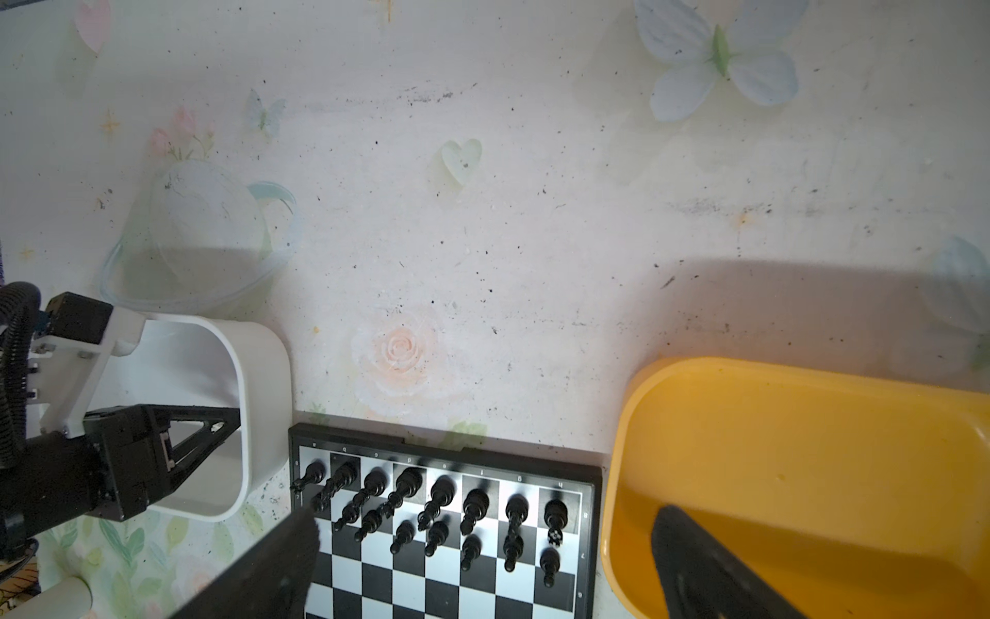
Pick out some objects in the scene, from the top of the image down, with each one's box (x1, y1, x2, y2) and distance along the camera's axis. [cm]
white plastic container: [89, 314, 292, 522]; 36.7 cm
yellow plastic bin: [601, 358, 990, 619]; 23.5 cm
black and white chessboard: [289, 424, 601, 619]; 32.5 cm
black chess piece: [290, 461, 326, 493]; 31.4 cm
black chess piece: [311, 462, 357, 512]; 30.7 cm
black chess piece: [332, 468, 387, 532]; 30.0 cm
black chess piece: [355, 468, 422, 542]; 29.1 cm
black chess piece: [418, 477, 456, 531]; 28.4 cm
black chess piece: [460, 488, 489, 536]; 27.8 cm
black chess piece: [505, 494, 528, 535]; 27.0 cm
black chess piece: [544, 499, 568, 547]; 26.4 cm
black chess piece: [390, 520, 416, 555]; 29.9 cm
black chess piece: [424, 521, 449, 557]; 29.1 cm
black chess piece: [503, 531, 524, 572]; 27.6 cm
black chess piece: [460, 535, 481, 572]; 28.7 cm
black chess piece: [539, 547, 560, 588]; 27.1 cm

